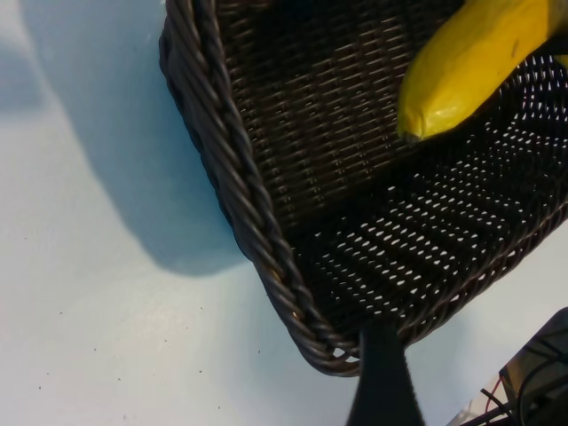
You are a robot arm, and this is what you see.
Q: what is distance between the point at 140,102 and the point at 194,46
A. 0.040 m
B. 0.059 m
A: B
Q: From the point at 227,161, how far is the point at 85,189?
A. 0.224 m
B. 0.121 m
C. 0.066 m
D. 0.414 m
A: C
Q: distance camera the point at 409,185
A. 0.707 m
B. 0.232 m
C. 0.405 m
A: B
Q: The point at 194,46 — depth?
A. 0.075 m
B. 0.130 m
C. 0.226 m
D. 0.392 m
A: B
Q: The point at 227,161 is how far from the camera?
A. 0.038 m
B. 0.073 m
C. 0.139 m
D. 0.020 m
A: C
